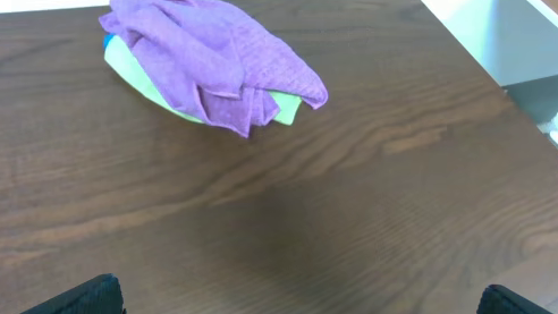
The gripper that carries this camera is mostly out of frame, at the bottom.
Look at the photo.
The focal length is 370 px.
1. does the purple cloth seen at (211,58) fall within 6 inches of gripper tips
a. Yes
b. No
b
